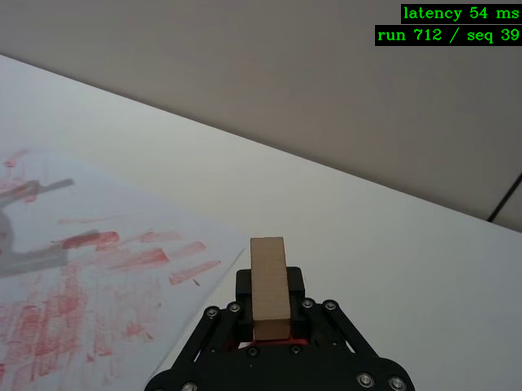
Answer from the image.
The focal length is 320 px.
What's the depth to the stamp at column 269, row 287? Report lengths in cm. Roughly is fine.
15
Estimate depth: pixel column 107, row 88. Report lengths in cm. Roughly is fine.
51
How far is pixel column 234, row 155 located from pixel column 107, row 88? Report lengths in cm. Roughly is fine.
27
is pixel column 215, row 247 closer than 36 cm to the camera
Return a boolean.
True
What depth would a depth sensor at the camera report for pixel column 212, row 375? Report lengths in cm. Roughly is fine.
10
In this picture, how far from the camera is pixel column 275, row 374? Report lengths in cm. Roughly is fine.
10
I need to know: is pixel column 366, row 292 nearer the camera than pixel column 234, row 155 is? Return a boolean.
True
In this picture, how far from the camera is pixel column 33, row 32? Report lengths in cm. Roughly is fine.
52
